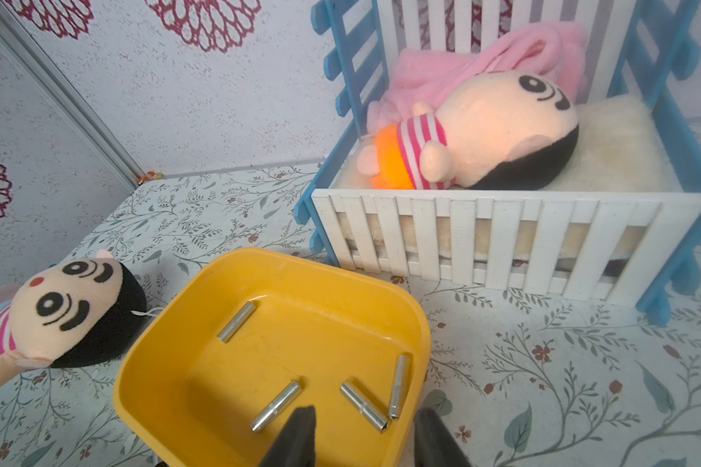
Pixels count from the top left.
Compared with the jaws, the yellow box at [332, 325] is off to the left.
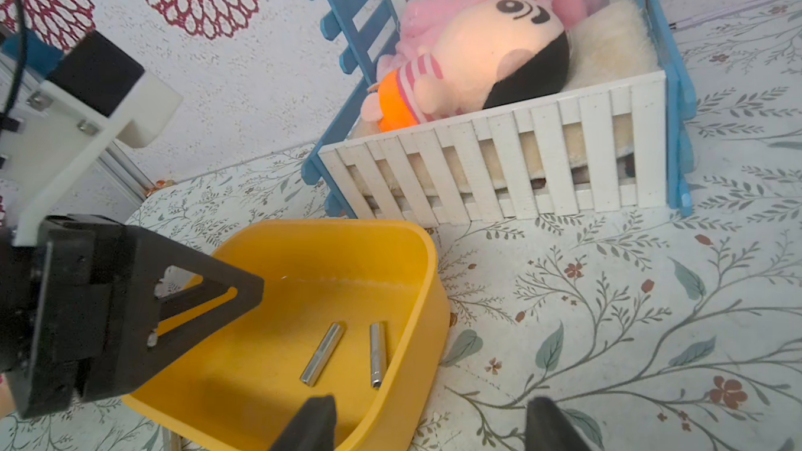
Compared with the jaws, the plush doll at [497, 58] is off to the right.
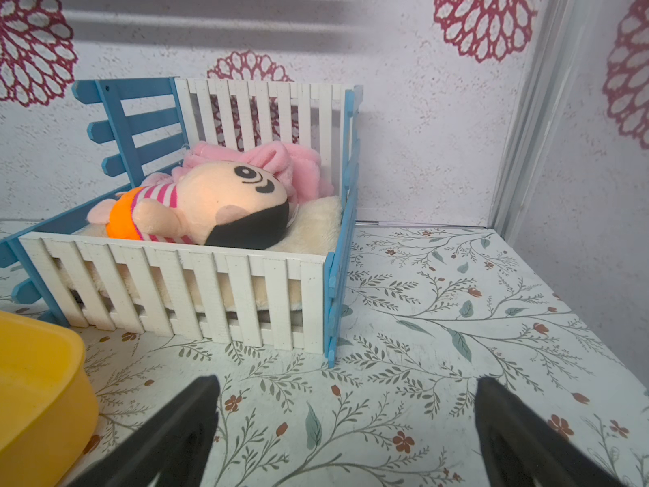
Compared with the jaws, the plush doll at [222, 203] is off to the left.
